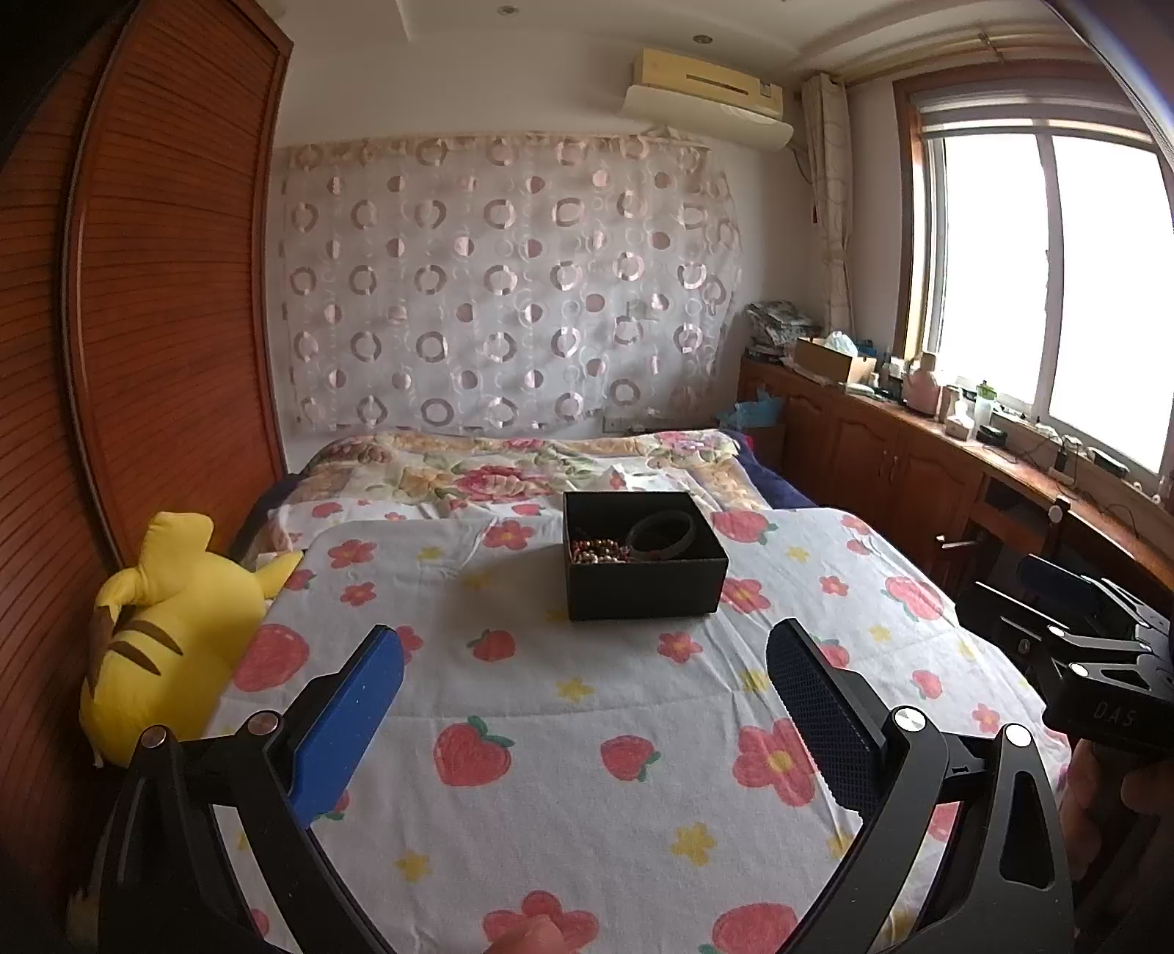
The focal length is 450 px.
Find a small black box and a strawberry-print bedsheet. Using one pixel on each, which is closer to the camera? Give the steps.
Small black box: at (646, 588), depth ≈ 34.7 cm
Strawberry-print bedsheet: at (571, 734), depth ≈ 25.9 cm
Comparison: 25.9 < 34.7
Answer: strawberry-print bedsheet
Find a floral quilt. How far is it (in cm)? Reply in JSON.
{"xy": [513, 470], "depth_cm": 130.3}
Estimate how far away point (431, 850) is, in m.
0.176
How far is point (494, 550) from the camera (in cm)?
44.9
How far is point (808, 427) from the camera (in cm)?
179.9
